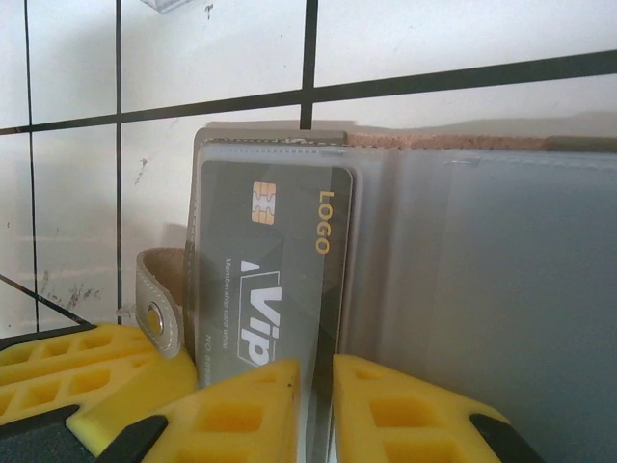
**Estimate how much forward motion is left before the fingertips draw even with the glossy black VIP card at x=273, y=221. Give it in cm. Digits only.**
2.4

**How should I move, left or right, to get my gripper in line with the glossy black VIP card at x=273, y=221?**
left

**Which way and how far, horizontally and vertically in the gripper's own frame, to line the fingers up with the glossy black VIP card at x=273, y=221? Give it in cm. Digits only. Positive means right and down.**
[-1.1, -3.1]

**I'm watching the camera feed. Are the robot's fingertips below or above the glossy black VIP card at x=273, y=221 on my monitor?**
below

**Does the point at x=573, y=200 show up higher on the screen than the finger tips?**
yes

